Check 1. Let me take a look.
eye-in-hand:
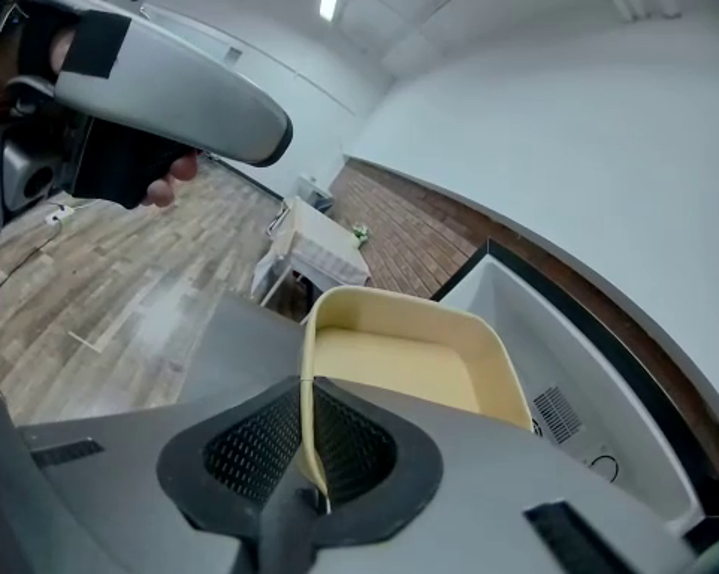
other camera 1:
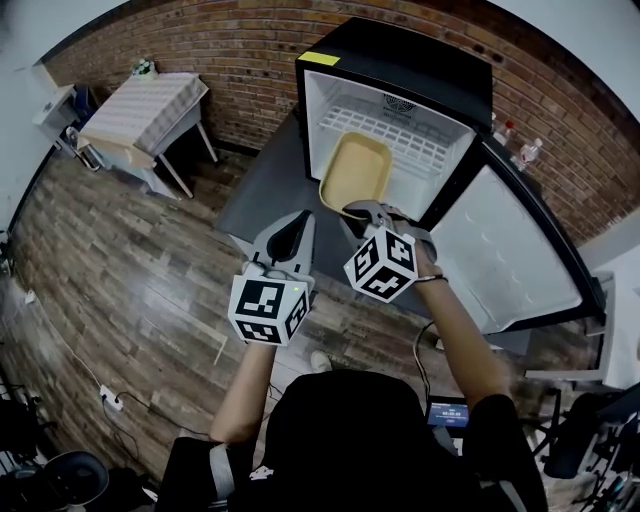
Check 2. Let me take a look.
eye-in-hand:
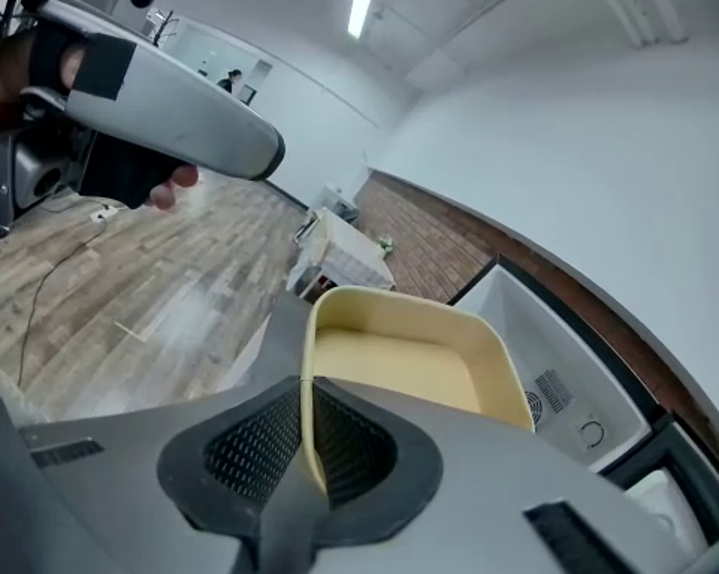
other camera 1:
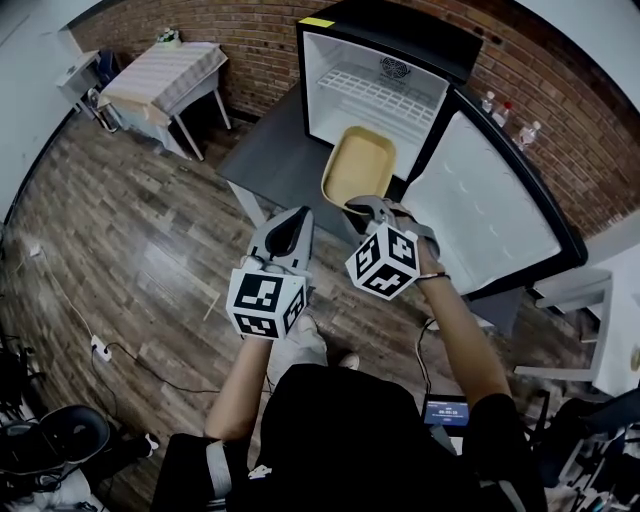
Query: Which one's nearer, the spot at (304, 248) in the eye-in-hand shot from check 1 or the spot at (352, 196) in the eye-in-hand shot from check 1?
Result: The spot at (304, 248) in the eye-in-hand shot from check 1.
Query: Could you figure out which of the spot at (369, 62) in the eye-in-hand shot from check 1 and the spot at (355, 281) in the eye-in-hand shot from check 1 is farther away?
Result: The spot at (369, 62) in the eye-in-hand shot from check 1.
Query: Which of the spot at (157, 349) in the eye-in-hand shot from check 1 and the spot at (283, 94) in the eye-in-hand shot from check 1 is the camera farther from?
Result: The spot at (283, 94) in the eye-in-hand shot from check 1.
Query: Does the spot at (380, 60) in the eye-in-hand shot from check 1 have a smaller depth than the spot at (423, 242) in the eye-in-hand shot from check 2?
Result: No.
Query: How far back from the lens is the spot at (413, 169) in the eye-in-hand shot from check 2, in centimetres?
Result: 211 cm.
